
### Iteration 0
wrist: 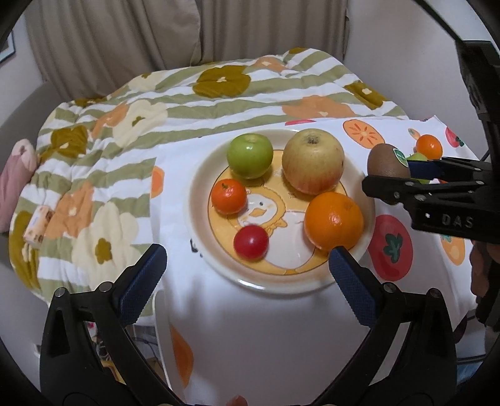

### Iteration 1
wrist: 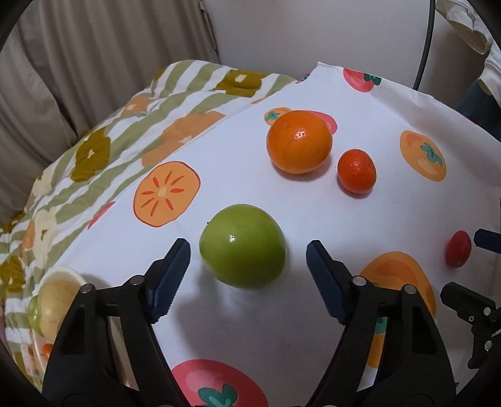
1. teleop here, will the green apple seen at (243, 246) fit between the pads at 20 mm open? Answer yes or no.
No.
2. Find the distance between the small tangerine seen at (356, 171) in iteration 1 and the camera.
About 138 mm.
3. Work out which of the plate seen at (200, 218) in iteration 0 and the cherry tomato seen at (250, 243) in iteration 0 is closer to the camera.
The cherry tomato.
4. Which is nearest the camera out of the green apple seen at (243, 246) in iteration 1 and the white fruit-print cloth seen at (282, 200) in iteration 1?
The green apple.
